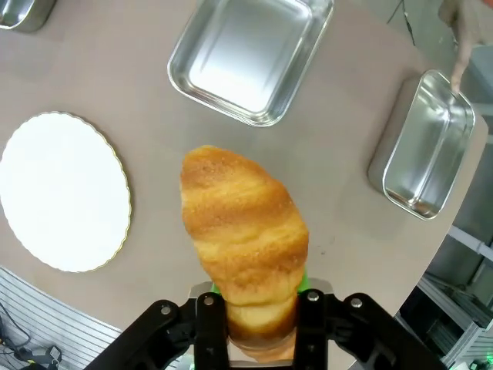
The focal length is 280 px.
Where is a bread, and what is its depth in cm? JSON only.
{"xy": [245, 227], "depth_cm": 10.1}
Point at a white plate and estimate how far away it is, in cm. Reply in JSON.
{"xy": [65, 194], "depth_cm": 31.5}
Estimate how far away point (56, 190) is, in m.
0.31
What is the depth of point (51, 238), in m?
0.33
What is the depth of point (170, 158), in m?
0.33
